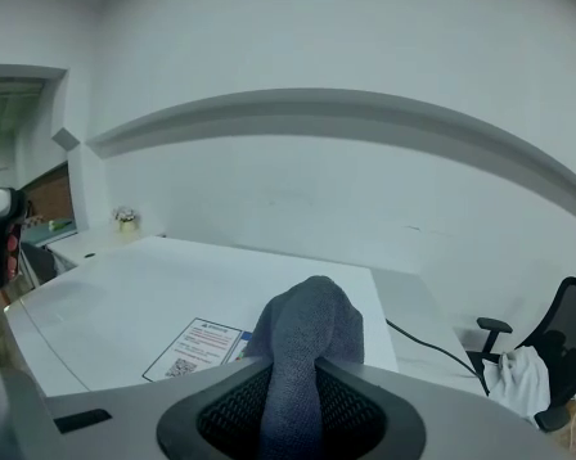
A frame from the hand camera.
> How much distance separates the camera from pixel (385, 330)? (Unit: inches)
6 in
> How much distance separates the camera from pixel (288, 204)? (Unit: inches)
38 in
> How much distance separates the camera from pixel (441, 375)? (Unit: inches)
12 in
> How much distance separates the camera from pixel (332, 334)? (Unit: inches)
4 in
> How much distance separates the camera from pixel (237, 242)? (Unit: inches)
43 in
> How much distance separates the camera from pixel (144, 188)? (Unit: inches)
48 in
